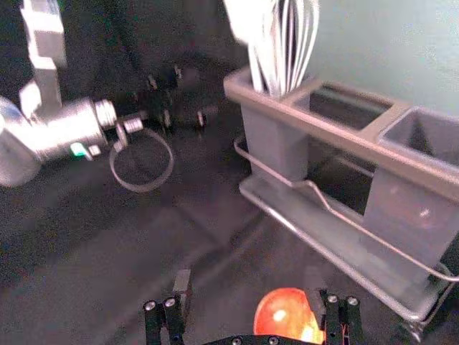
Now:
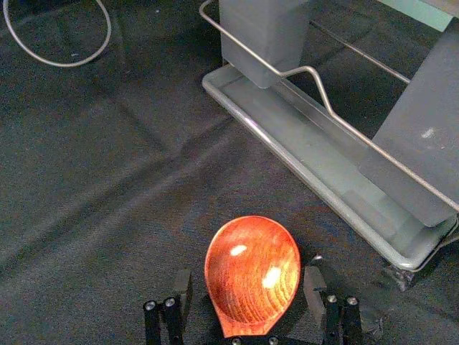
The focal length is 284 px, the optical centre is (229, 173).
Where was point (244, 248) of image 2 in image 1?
[283, 314]
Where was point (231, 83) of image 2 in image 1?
[259, 186]
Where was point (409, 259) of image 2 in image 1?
[416, 312]
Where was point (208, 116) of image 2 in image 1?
[245, 213]
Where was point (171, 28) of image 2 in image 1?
[211, 149]
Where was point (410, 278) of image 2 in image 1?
[421, 329]
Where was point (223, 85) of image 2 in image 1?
[255, 188]
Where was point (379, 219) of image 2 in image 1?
[388, 283]
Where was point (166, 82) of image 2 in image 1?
[211, 190]
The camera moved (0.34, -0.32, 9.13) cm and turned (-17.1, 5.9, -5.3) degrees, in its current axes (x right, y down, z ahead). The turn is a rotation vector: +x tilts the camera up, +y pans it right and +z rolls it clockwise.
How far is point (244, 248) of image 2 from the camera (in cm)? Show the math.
Match in image 1: (283, 314)
Lens distortion: small
Corrected for the turn = (283, 314) rotated by (17.1, -5.9, 5.3) degrees = (241, 221)
Shift in y = 221 - 248 = -27 px
Pixels from centre = 221 - 173 = 48 px
Depth = (focal length · move down - pixels from centre · move ahead) / shift = (284 · (-0.32) - 48 · 9.13) / (-27) = (-90.88 - 438.24) / (-27) = -529.12 / (-27) = 19.6 cm
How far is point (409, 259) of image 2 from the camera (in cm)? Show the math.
Match in image 1: (416, 312)
Lens distortion: small
Corrected for the turn = (416, 312) rotated by (17.1, -5.9, 5.3) degrees = (354, 226)
Shift in x = 354 - 409 = -55 px
Pixels from centre = 354 - 229 = 125 px
Depth = (focal length · move right - pixels from centre · move ahead) / shift = (284 · 0.34 - 125 · 9.13) / (-55) = (96.56 - 1141.25) / (-55) = -1044.69 / (-55) = 19.0 cm
